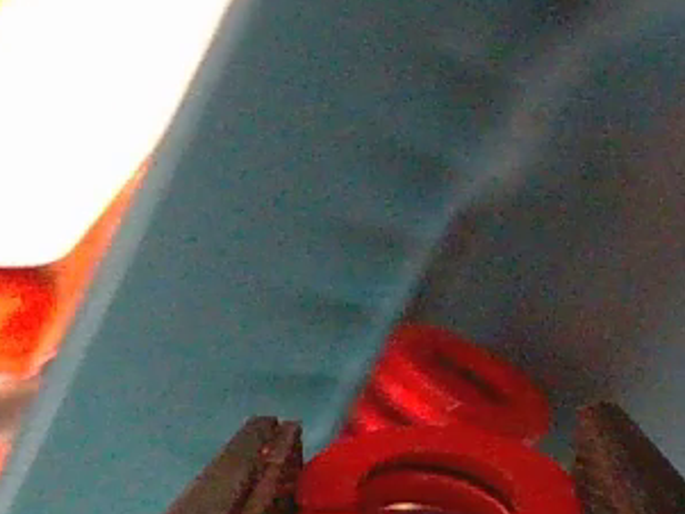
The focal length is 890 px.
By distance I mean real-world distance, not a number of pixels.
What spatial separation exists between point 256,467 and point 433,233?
94 millimetres

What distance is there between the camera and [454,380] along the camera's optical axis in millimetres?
146

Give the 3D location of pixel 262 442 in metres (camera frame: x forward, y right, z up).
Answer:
(0.086, -0.007, -0.017)

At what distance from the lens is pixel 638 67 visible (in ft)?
0.480

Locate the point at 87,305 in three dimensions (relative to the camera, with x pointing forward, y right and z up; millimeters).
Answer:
(137, -37, -7)

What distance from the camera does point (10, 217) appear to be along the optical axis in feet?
0.709

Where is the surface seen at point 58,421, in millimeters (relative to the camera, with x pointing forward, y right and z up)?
(141, -42, -24)

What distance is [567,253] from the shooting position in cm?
15.2

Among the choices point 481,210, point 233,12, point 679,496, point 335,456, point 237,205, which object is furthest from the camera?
point 481,210

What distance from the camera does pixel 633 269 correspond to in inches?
5.69

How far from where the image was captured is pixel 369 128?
150mm

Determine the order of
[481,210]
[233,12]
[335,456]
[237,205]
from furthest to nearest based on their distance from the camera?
[481,210] → [237,205] → [233,12] → [335,456]

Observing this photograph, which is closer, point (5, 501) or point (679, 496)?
point (679, 496)

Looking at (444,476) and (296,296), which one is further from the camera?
(296,296)

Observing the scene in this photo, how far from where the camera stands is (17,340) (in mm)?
243

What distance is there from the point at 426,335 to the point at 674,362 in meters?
0.043

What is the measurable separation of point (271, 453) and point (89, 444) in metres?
0.072

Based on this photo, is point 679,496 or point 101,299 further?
point 101,299

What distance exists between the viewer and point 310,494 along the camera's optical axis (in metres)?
0.091

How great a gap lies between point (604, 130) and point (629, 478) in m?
0.088

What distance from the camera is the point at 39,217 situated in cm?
22.2

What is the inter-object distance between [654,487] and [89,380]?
93 mm

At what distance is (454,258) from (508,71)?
3.6 centimetres
